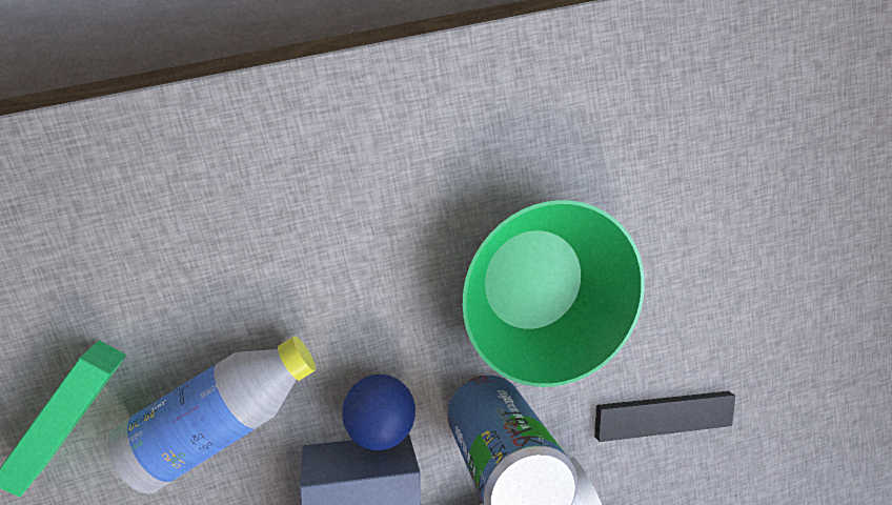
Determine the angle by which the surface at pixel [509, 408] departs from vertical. Around 0 degrees
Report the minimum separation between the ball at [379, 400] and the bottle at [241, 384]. Around 3.2 cm
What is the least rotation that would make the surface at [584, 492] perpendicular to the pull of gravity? Around 33 degrees
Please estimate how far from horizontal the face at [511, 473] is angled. Around 1 degree
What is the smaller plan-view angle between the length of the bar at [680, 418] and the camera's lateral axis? Around 0 degrees
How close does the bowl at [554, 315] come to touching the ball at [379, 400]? Around 6.4 cm
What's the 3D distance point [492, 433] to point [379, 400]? Around 8.6 cm
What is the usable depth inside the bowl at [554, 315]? Around 4.8 cm
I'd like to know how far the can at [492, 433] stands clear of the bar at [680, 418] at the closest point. Around 7.3 cm
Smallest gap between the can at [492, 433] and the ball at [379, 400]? Around 3.4 cm
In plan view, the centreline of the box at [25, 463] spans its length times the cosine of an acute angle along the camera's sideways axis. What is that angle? Around 52 degrees
